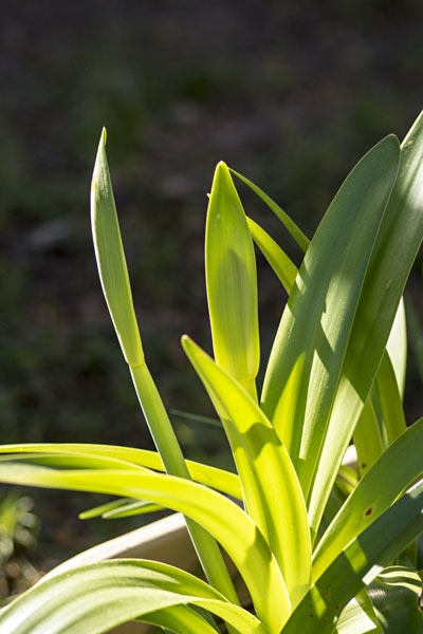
- If I drew a straight line from the overlapping leaf @ (326, 311) to the upright leaf spike @ (135, 354), how long would it be, in cm? Write numbers in words.
- Eight centimetres.
- What is the distance between the camera and the spot at (421, 495), in cm? Write numbers in words.
- Forty-one centimetres.
- Say how far the light colored planter @ (155, 548) is from the spot at (243, 303). (Unit: cm) Write numbers in words.
- Sixteen centimetres.
- Does the camera see the light colored planter @ (155, 548) at a greater distance than the upright leaf spike @ (135, 354)?
- Yes.
- distance from the spot at (361, 205) to the spot at (298, 393), in cm? Write numbers in words.
- Nine centimetres.
- What's the camera's distance to the overlapping leaf @ (326, 311), in cm? Write numbers in words.
- Forty-seven centimetres.
- How far is the spot at (243, 303) from me, looking through this camera, in cm? Write numbers in words.
- Forty-four centimetres.
- how far away is the spot at (361, 205) from the camera in this shot
(Unit: cm) Write numbers in words.
- Forty-seven centimetres.
